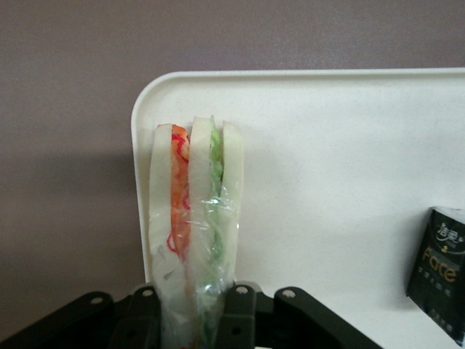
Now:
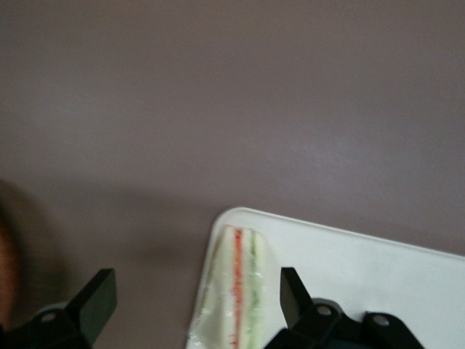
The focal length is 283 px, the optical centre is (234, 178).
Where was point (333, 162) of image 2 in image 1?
out of view
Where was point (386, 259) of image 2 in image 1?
[445, 108]
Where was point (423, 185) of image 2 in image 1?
out of view
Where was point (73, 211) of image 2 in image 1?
out of view
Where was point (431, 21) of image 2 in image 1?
out of view
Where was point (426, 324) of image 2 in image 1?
out of view
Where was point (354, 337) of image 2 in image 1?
on the gripper
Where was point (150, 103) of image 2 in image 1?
out of view
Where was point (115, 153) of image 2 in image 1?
out of view
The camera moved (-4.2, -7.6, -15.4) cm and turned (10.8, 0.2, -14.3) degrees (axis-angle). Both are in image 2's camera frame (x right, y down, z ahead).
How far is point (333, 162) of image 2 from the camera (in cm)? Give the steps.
Match in image 1: out of view, so can't triangulate
Estimated depth ≈ 35.5 cm
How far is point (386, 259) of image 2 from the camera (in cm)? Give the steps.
Match in image 1: (445, 108)
Lens distortion: small
With the camera's turn undone = (445, 108) rotated by (-10.8, -0.2, 14.3) degrees = (445, 215)
Parallax in x = 445 - 386 = 59 px
Pixels from centre = 445 - 234 = 211 px
Depth = (focal length × move right - pixels from centre × move ahead) / parallax = (283 × (-4.2) - 211 × (-15.4)) / 59 = (-1188.6 - (-3249.4)) / 59 = 2060.8 / 59 = 34.9 cm
